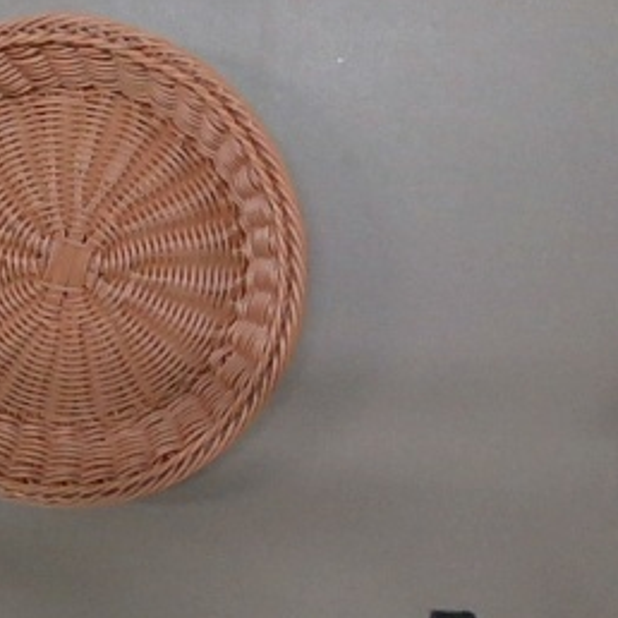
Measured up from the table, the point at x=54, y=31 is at 0.054 m.
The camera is 0.604 m above the table.
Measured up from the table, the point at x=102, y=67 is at 0.032 m.
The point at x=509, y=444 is 0.000 m above the table.
